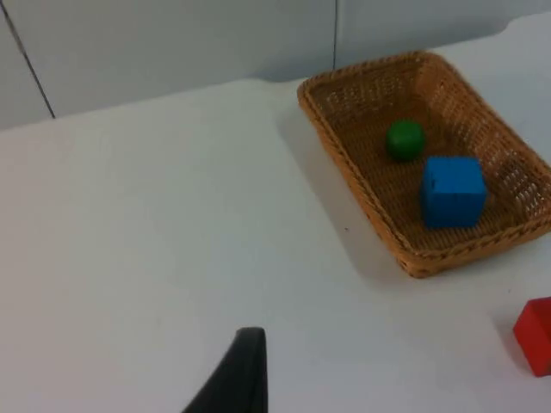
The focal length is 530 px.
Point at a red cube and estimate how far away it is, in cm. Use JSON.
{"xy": [537, 335], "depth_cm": 43.1}
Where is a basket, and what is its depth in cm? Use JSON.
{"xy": [344, 158], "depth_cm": 53.8}
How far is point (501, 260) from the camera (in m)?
0.525
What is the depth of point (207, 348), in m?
0.478
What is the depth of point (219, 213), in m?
0.585
